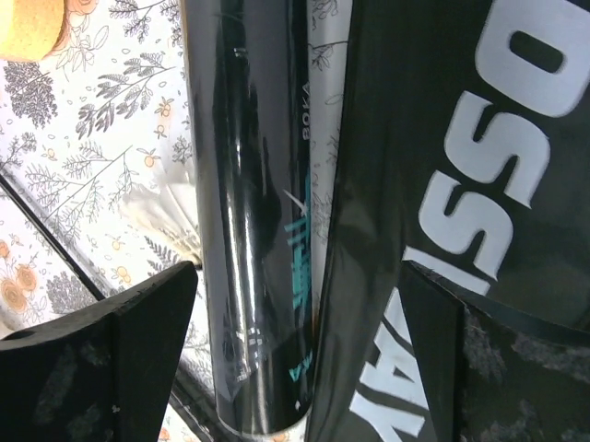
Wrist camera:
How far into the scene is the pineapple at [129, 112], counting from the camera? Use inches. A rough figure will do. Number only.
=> pineapple not found
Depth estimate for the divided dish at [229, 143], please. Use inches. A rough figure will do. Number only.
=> not found
Point to a tube.
=> [249, 212]
What distance is there between the spot at [336, 21] and the spot at [182, 409]? Use inches. A rough figure will do. Number only.
=> 12
By what amount is the spot at [84, 228] deeper than the spot at [241, 76]? Use inches. A rough figure will do. Number only.
=> 6
